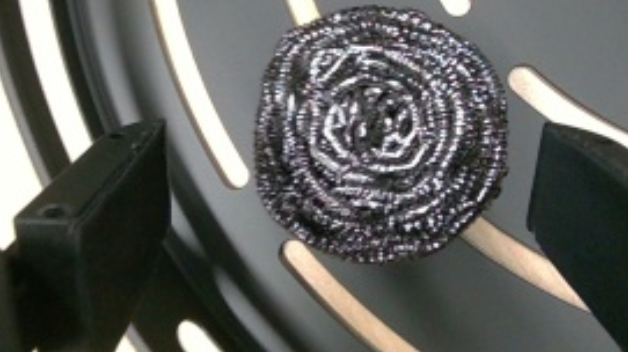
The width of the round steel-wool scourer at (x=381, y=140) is 5.6 centimetres.
